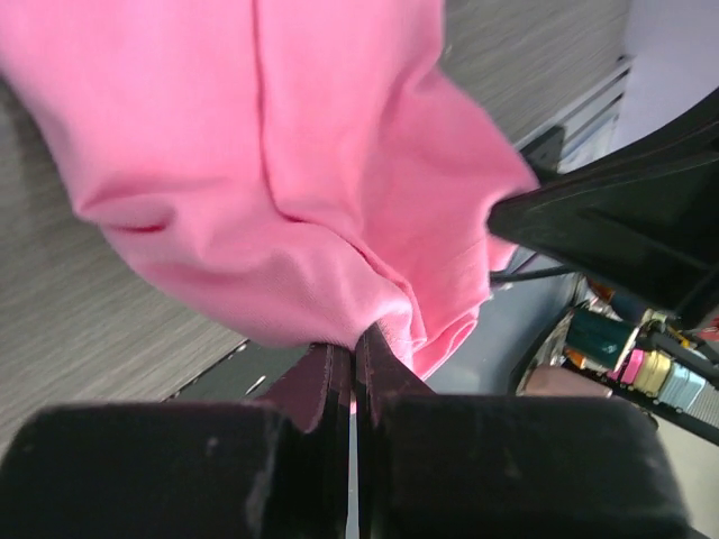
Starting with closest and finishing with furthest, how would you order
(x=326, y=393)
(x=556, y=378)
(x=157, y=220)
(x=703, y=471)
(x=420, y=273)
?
(x=326, y=393) → (x=157, y=220) → (x=420, y=273) → (x=556, y=378) → (x=703, y=471)

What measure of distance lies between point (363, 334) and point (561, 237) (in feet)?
0.352

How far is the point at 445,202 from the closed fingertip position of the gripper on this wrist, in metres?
0.080

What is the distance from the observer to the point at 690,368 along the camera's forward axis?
1.153m

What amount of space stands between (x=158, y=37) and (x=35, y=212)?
67mm

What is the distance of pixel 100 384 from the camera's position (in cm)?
17.1

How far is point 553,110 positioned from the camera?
0.412 m

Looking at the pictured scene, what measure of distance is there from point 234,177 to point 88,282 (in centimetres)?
6.5

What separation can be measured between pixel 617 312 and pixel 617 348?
10.2 centimetres

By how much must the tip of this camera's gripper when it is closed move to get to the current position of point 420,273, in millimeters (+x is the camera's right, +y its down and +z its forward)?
(30, -18, 50)

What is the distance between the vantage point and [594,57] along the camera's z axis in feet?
1.457

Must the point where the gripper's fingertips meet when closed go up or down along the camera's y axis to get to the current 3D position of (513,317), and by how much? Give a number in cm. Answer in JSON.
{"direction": "down", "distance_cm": 4.0}

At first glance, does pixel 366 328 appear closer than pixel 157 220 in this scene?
Yes

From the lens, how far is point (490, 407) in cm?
3.4

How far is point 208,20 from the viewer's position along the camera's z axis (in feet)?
0.490

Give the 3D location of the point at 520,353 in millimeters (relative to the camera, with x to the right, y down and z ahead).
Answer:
(238, 120, 652)

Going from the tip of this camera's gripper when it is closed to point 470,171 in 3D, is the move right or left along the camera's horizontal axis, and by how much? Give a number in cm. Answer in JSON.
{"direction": "right", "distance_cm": 5.2}

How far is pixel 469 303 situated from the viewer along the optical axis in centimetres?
19.1

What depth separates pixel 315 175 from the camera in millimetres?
200

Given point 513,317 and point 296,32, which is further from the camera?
point 513,317

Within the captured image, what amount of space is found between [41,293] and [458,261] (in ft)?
0.513

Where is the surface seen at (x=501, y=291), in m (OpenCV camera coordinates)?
(0.154, 0.021, 0.482)

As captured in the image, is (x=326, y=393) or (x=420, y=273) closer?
(x=326, y=393)

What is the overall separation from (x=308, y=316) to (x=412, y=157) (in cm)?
11.5

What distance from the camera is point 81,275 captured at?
0.493ft

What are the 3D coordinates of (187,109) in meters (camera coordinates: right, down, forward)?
(-0.061, -0.058, 0.155)

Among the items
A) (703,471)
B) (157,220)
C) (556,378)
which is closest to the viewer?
(157,220)
